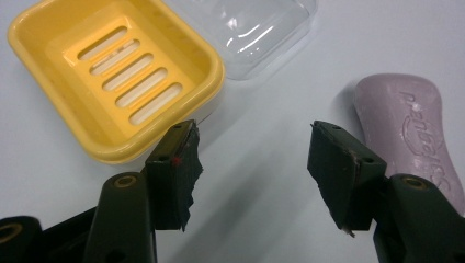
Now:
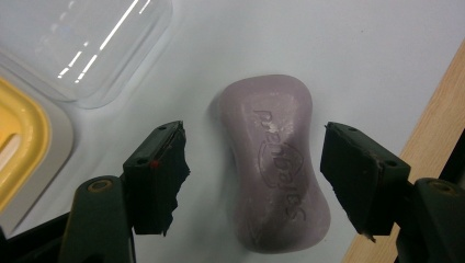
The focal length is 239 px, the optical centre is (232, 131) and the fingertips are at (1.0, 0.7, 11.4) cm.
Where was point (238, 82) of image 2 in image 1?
[378, 73]
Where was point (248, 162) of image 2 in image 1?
[391, 130]
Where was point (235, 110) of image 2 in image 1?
[380, 90]
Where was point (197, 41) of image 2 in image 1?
[331, 47]
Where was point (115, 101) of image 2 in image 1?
[256, 78]
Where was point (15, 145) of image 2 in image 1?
[174, 91]
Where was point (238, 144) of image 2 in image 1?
[380, 116]
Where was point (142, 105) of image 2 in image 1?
[278, 85]
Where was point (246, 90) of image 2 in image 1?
[389, 77]
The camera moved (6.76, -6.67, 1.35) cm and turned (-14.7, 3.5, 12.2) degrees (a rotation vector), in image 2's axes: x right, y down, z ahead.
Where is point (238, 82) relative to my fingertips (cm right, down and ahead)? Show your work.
Match in image 1: (378, 73)
Lens distortion: small
Corrected for the turn = (378, 73) rotated by (14.7, -3.5, -12.2) degrees = (351, -26)
Disparity in x = 351 − 238 = 113 px
Pixels from centre = 351 − 232 = 119 px
Depth = (focal length × move right − pixels from centre × move ahead) ÷ disparity = (239 × 6.76 − 119 × 1.35) ÷ 113 = (1615.64 − 160.65) ÷ 113 = 1454.99 ÷ 113 = 12.9 cm
Right of the camera = (x − centre x) × depth ÷ focal length = (238 − 232) × 12.9 ÷ 239 = 0.3 cm
Down from the camera = (y − centre y) × depth ÷ focal length = (82 − 131) × 12.9 ÷ 239 = -2.6 cm
Offset = (right, down, depth) − fingertips = (0.3, -2.6, 12.9) − (1.0, 0.7, 11.4) = (-0.7, -3.3, 1.5) cm
Between the fingers? no
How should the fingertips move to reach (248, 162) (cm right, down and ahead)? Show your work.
Match in image 1: (391, 130)
Lens distortion: small
Corrected for the turn = (391, 130) rotated by (14.7, -3.5, -12.2) degrees = (368, 36)
Disparity in y = 36 − 162 = -126 px
Pixels from centre = 36 − 131 = -95 px
Depth = (focal length × move down − pixels from centre × move ahead) ÷ disparity = (239 × (-6.67) − (-95) × 1.35) ÷ (-126) = (-1594.13 − (-128.25)) ÷ (-126) = -1465.88 ÷ (-126) = 11.6 cm
Right of the camera = (x − centre x) × depth ÷ focal length = (248 − 232) × 11.6 ÷ 239 = 0.8 cm
Down from the camera = (y − centre y) × depth ÷ focal length = (162 − 131) × 11.6 ÷ 239 = 1.5 cm
Offset = (right, down, depth) − fingertips = (0.8, 1.5, 11.6) − (1.0, 0.7, 11.4) = (-0.2, 0.8, 0.2) cm
Between the fingers? yes
